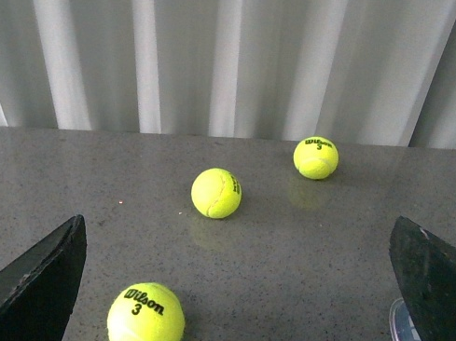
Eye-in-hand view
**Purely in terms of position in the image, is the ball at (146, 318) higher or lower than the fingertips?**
lower

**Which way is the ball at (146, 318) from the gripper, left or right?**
left

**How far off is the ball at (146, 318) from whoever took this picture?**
31.0 centimetres

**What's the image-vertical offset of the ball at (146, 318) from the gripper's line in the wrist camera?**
20.5 centimetres down

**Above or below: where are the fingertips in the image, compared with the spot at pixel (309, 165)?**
below

